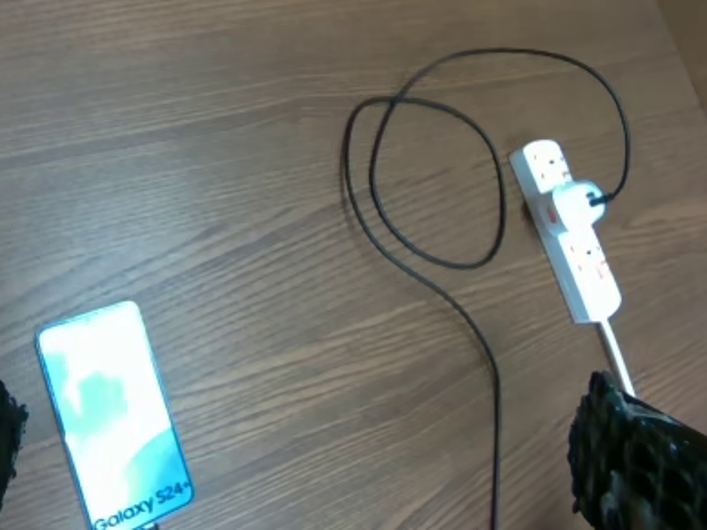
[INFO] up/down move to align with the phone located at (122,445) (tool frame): 27.8 cm down
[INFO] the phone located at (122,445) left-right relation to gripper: Left
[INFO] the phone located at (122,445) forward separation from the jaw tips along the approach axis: 23.9 cm
